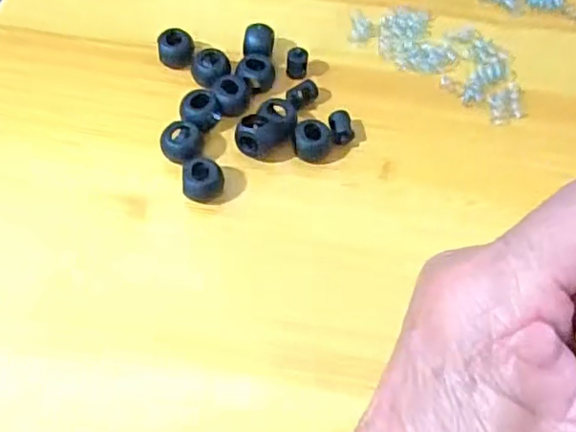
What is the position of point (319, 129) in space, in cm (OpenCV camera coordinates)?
(1.3, -3.6, 25.6)

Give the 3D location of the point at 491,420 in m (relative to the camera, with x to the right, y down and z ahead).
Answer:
(0.040, 0.040, 0.122)

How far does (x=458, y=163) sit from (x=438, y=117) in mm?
26

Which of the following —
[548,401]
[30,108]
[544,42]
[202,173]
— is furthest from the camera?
[544,42]

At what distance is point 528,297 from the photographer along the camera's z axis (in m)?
0.12

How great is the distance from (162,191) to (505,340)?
0.16 meters

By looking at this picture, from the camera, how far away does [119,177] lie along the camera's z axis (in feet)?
0.83

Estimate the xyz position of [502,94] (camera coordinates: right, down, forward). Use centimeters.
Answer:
(9.7, -5.5, 28.2)

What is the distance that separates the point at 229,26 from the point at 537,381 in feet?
0.77

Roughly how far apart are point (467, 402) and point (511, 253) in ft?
0.10

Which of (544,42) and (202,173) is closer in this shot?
(202,173)

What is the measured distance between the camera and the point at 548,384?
12.3 cm

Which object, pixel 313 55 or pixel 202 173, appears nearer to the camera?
pixel 202 173

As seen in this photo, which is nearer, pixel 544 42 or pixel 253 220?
pixel 253 220

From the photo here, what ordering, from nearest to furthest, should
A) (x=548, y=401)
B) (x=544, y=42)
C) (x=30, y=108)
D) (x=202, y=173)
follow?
1. (x=548, y=401)
2. (x=202, y=173)
3. (x=30, y=108)
4. (x=544, y=42)

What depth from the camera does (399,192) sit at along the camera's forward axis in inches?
10.10

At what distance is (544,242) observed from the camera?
0.423 feet

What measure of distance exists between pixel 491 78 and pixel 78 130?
0.19 meters

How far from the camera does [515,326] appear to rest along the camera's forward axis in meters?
0.12

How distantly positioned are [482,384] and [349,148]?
157 millimetres

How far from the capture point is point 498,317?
0.12 metres

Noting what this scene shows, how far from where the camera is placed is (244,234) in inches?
9.58

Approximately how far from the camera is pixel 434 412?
0.13 meters
